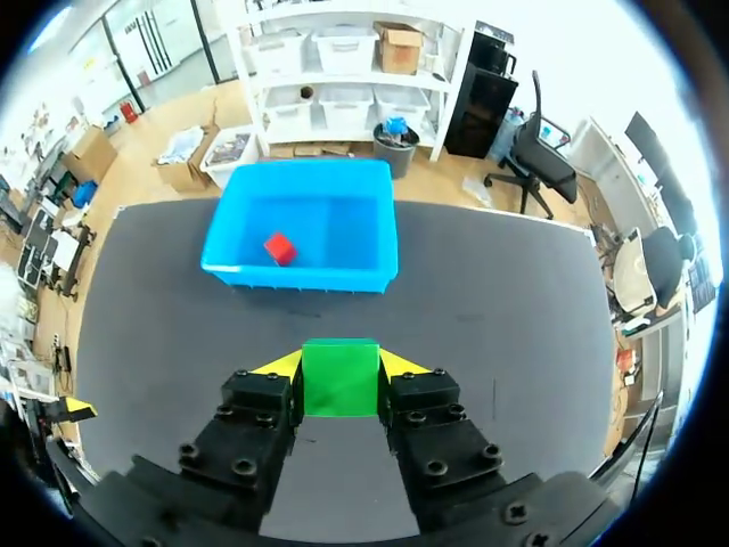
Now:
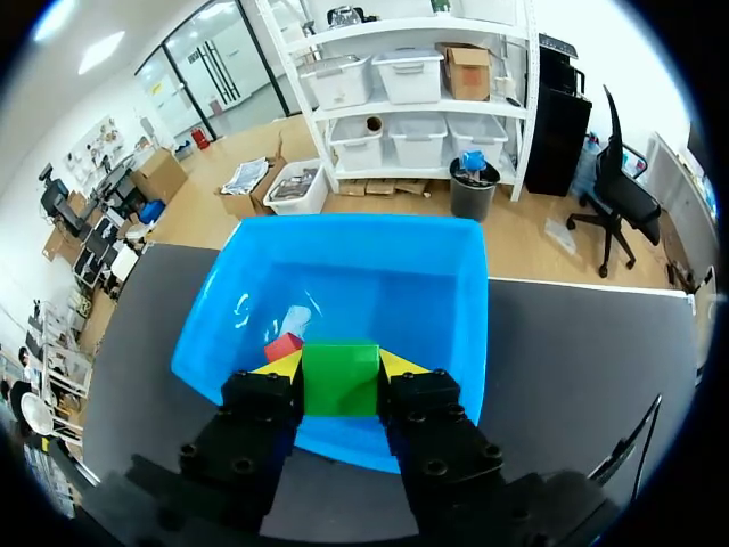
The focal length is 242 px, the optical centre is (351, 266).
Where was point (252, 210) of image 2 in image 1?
[189, 177]
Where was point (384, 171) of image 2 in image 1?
[313, 135]
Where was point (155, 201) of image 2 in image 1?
[87, 182]
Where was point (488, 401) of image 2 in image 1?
[406, 268]
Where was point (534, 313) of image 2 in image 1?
[430, 221]
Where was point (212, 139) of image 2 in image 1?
[140, 112]
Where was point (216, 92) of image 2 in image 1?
[148, 63]
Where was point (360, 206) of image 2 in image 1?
hidden
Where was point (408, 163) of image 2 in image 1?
[335, 127]
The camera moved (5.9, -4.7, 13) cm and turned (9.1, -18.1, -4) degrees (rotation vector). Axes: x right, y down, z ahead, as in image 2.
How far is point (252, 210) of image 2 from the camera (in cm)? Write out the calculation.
Same point in image 1: (189, 177)
Lens distortion: too large to triangulate
Depth ~ 139.5 cm
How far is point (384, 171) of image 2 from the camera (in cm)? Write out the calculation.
Same point in image 1: (313, 135)
Lens distortion: too large to triangulate
Depth ~ 126.6 cm
